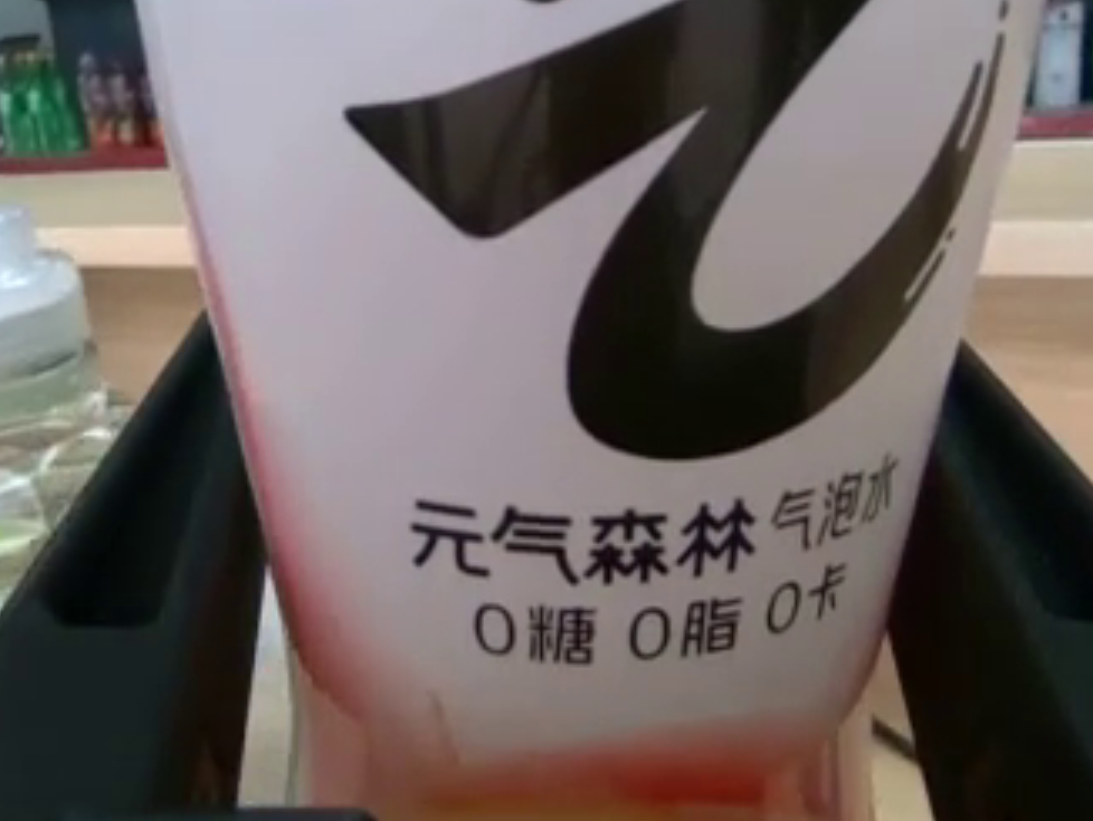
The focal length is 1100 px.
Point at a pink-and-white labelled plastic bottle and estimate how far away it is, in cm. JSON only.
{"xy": [585, 239], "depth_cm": 6.4}
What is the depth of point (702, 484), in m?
0.073
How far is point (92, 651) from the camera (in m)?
0.079
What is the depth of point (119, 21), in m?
2.274
